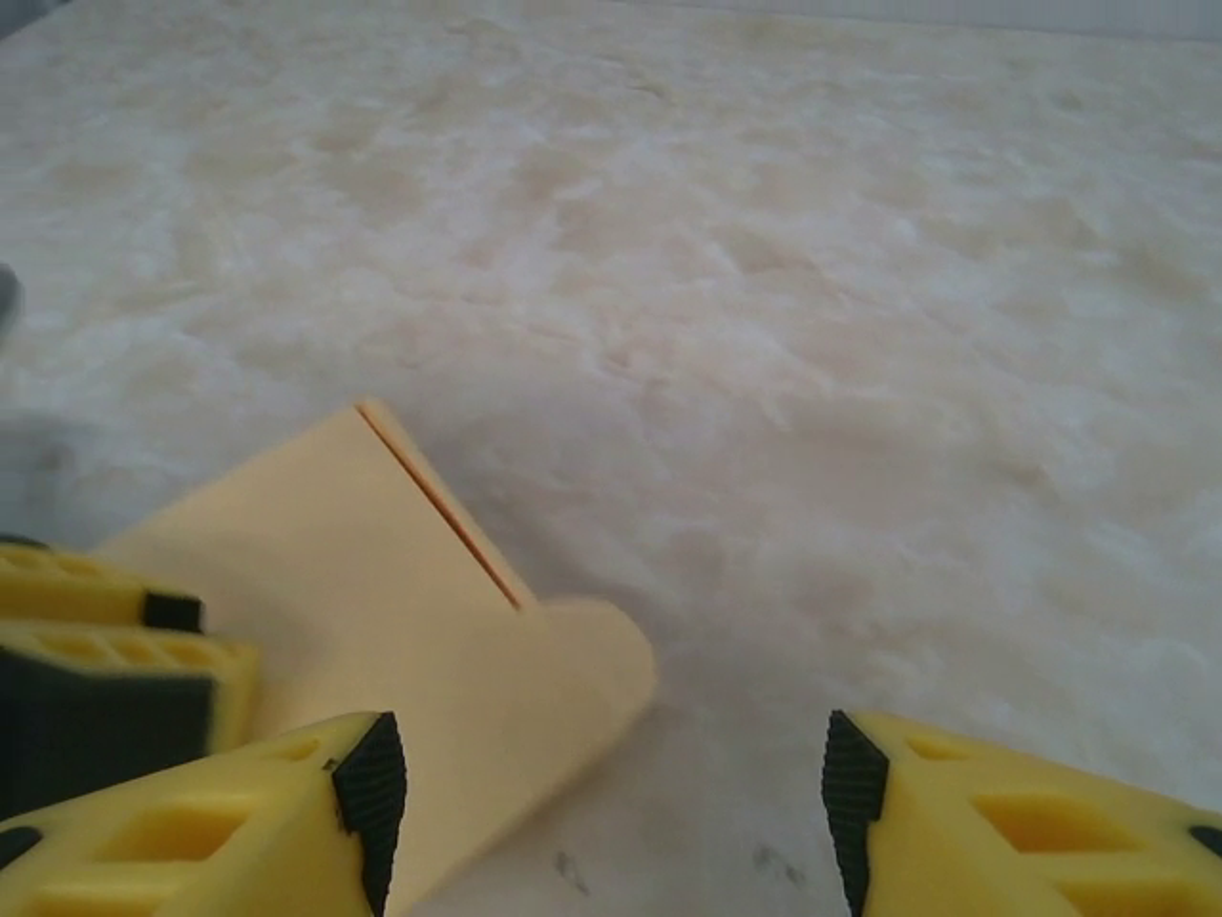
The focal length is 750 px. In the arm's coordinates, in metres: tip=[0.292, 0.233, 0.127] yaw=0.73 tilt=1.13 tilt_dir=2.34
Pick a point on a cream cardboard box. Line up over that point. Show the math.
Cream cardboard box: at (333, 554)
Where the gripper would land: (661, 907)
Gap right in the image ~ -0.082 m
Gap up in the image ~ 0.078 m
Image right, in the arm's axes = (cos(yaw), sin(yaw)) = (cos(0.73), sin(0.73)) = (0.745, 0.667)
Image up, in the arm's axes = (-sin(yaw), cos(yaw)) = (-0.667, 0.745)
Move = gap right * image right + gap up * image up = -0.082 * (0.745, 0.667) + 0.078 * (-0.667, 0.745) = (-0.113, 0.003) m
Target = tip + move = (0.292, 0.233) + (-0.113, 0.003) = (0.179, 0.236) m
Length of the move = sqrt((-0.113)**2 + 0.003**2) = 0.113 m
Lined up already (within 0.02 m)? 0.113 >= 0.02, so no
